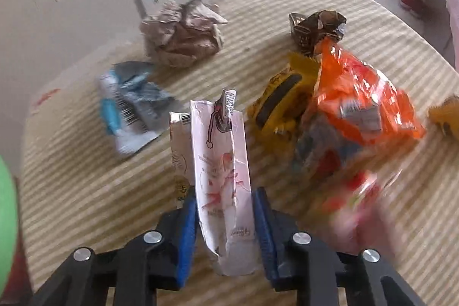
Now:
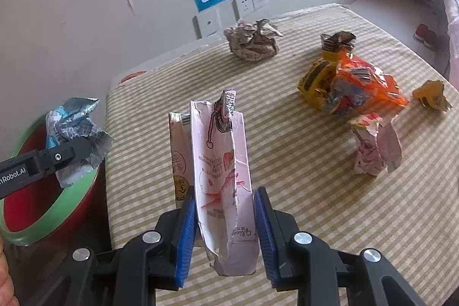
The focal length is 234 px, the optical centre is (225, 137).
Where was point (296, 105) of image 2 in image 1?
hidden
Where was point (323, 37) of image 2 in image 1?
[293, 18]
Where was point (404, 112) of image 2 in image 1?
[418, 151]
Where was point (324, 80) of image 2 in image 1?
[291, 108]
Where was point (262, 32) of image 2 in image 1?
[189, 21]
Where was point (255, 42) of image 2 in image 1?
[180, 39]
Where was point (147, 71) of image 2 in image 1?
[61, 89]
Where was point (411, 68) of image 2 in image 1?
[423, 65]
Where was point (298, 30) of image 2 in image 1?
[255, 8]
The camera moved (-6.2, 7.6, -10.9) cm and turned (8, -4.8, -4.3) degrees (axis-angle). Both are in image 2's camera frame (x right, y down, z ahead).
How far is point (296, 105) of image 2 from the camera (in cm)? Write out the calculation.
Match in image 1: hidden, so can't triangulate
Depth ≈ 28.0 cm
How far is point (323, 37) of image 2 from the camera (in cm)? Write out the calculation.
Match in image 1: (293, 18)
Lens distortion: too large to triangulate
Depth ≈ 32.2 cm
